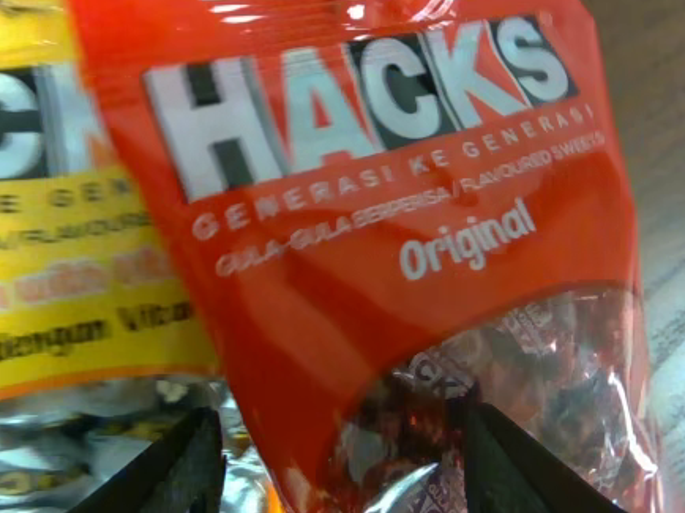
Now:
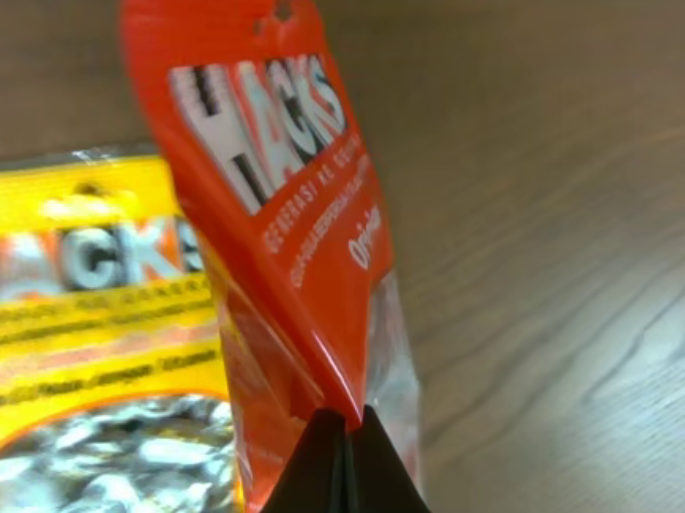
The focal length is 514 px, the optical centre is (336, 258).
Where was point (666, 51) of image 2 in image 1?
out of view
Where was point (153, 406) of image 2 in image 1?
[112, 396]
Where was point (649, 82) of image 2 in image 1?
out of view
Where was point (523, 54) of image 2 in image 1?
out of view
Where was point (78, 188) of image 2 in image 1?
out of view
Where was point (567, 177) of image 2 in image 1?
out of view
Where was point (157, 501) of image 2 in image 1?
out of view
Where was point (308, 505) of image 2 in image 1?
on the gripper
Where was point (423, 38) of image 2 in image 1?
out of view
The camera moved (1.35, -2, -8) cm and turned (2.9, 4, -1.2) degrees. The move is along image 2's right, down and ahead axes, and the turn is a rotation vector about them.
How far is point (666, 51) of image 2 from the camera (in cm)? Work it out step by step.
Same point in image 1: out of view, so can't triangulate
Depth ≈ 25.7 cm
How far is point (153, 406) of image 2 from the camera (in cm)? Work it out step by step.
Same point in image 1: (112, 396)
Lens distortion: small
Without the rotation = (112, 396) rotated by (-2.9, -4, 1.2) degrees = (61, 424)
Shift in x = 61 - 153 = -92 px
Pixels from centre = 61 - 336 = -275 px
Depth = (focal length × move right - pixels from centre × move ahead) / shift = (514 × 1.35 - (-275) × (-8)) / (-92) = (693.9 - 2200) / (-92) = -1506.1 / (-92) = 16.4 cm
